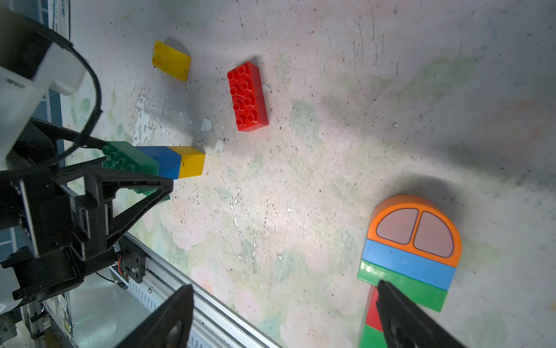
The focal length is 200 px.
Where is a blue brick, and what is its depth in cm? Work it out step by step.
Position in the image: (435, 273)
Edges: (404, 275), (411, 253)
Span in pixels = sqrt((411 - 404)^2 + (275 - 253)^2) = 23 px
Actual span: about 1.8 cm
Distance from the camera = focal length * actual span / span in pixels = 200 * 1.8 / 23 = 15.7 cm
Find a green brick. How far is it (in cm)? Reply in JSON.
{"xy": [421, 293], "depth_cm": 15.7}
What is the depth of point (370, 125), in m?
0.187
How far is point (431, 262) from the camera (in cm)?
15.2
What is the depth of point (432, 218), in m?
0.148
